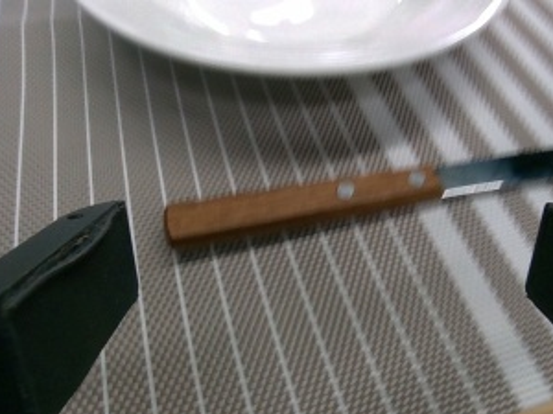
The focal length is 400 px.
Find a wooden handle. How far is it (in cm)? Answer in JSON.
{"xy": [231, 216], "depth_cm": 13.2}
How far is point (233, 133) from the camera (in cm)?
16.6
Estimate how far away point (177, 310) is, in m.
0.128
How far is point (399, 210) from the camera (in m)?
0.150
